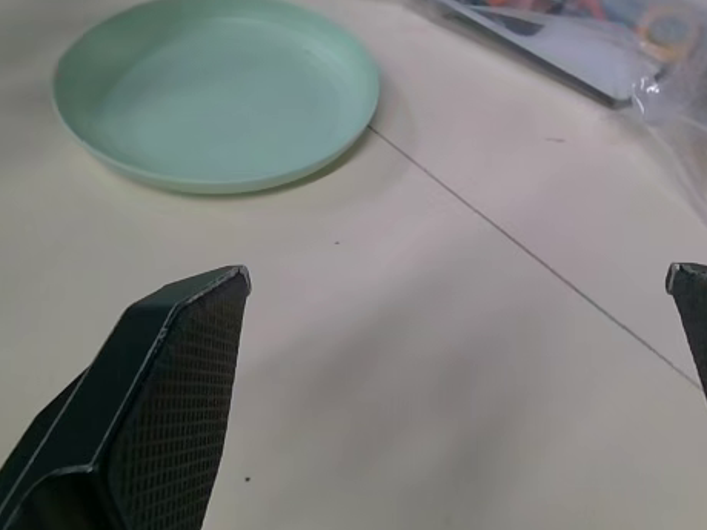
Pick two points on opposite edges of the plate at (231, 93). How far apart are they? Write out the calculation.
Physical size ≈ 19.6 cm
Endpoints: (54, 93), (378, 93)
Size in the image = 378 − 54 = 324 px
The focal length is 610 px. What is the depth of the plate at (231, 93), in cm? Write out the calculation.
Depth = focal length × physical size ÷ size in the image = 610 × 19.6 ÷ 324 = 36.9 cm
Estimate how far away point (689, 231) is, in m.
0.359
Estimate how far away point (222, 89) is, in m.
0.383
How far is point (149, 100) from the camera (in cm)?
36.9
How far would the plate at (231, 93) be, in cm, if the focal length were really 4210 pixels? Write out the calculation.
Depth = focal length × physical size ÷ size in the image = 4210 × 19.6 ÷ 324 = 254.7 cm
